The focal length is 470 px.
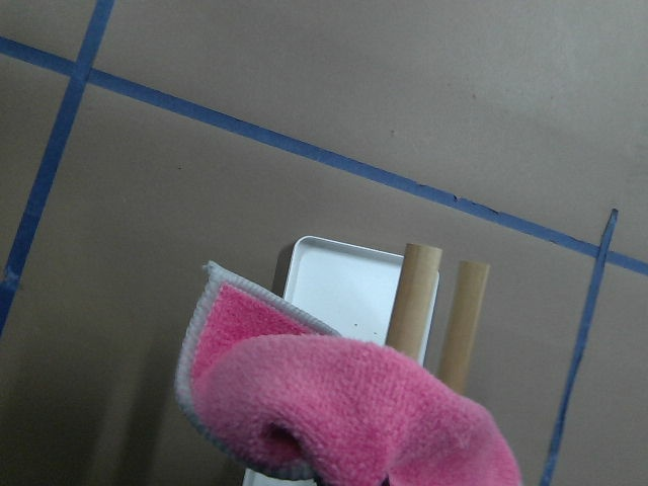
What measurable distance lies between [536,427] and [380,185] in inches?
9.40

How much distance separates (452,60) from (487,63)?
3.2cm

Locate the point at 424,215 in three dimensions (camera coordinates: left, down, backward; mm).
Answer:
(-78, -24, -365)

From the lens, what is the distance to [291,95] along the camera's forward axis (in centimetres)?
34.1

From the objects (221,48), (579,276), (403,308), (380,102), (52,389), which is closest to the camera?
(403,308)

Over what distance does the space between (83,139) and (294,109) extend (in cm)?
14.3

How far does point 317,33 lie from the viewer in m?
0.35

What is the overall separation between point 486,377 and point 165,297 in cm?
25.5

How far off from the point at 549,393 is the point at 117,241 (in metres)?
0.36

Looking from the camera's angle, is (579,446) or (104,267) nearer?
(104,267)

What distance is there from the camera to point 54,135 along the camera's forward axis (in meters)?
0.30

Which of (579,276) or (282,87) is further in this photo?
(579,276)

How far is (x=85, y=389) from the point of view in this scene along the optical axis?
306mm

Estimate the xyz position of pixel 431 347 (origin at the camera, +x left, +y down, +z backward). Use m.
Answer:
(-0.084, 0.079, -0.367)

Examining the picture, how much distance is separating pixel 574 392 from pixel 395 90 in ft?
0.96

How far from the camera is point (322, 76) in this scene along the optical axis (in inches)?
13.65

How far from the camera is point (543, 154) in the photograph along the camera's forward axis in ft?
1.28

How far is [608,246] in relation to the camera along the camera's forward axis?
40.6 centimetres

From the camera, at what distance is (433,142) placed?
36.8cm

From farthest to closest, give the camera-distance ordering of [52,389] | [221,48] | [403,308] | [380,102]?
[380,102]
[221,48]
[52,389]
[403,308]

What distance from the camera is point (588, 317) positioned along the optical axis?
0.40 m

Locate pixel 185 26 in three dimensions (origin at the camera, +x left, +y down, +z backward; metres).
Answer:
(0.095, -0.151, -0.324)

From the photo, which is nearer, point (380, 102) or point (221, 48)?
point (221, 48)
